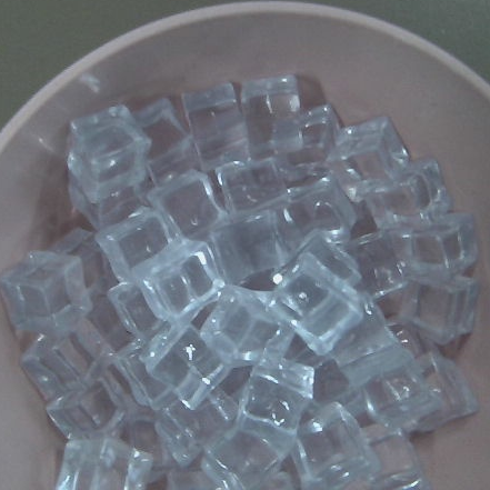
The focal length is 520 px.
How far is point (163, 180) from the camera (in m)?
0.183
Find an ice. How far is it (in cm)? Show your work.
Pixel: (103, 462)
Endpoints: (62, 463), (151, 463)
Size in the image = 151 − 62 = 89 px
Actual size ≈ 3.0 cm
Depth = focal length × actual size ÷ size in the image = 520 × 3.0 ÷ 89 = 17.5 cm
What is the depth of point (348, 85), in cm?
17.5
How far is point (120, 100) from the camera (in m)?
0.164
